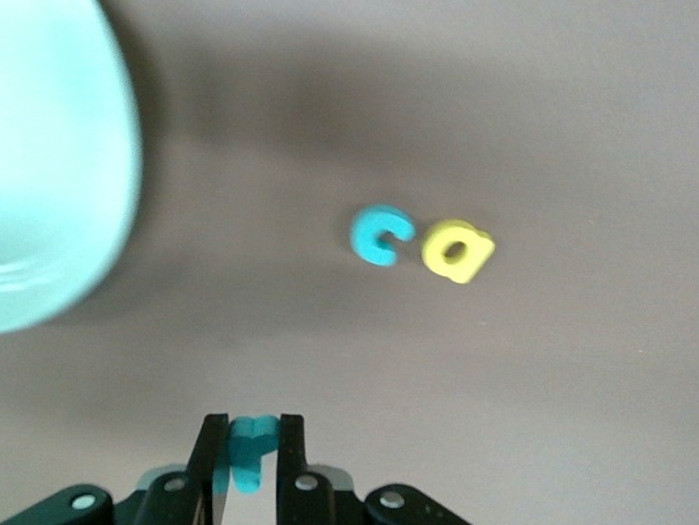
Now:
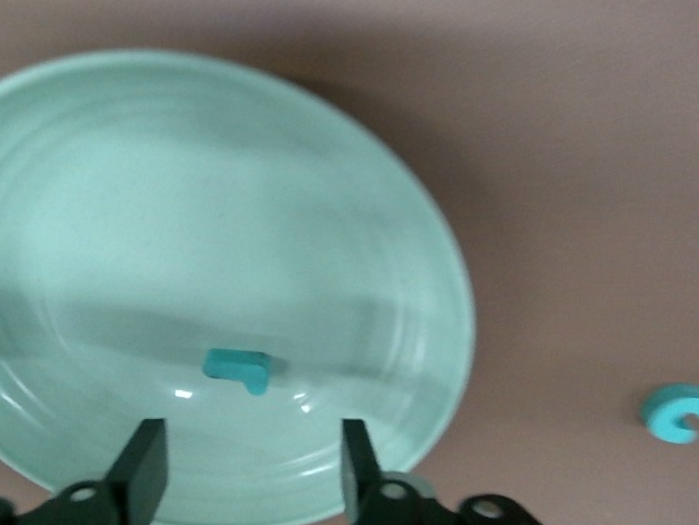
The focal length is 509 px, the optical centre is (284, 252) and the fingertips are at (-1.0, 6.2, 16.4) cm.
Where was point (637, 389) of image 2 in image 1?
[342, 213]
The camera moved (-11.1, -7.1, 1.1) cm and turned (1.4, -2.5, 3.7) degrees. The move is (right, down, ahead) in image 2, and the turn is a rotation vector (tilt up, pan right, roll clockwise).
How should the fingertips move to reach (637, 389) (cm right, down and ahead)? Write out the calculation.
Match in image 1: (342, 213)
Lens distortion: small
Without the rotation = (342, 213) rotated by (-1.4, 2.5, -3.7) degrees = (362, 221)
Shift in x = 362 − 637 = -275 px
Pixels from centre = 362 − 284 = 78 px
Depth = (focal length × move right − pixels from centre × move ahead) ÷ shift = (509 × (-11.1) − 78 × 1.1) ÷ (-275) = (-5649.9 − 85.8) ÷ (-275) = -5735.7 ÷ (-275) = 20.9 cm
Right of the camera ≈ 14.7 cm
Down from the camera ≈ 5.7 cm
From the fingertips = (right, down, depth) − fingertips = (14.7, 5.7, 20.9) − (-1.0, 6.2, 16.4) = (15.7, -0.5, 4.5) cm
If I closed now, would that point be between the fingertips? no
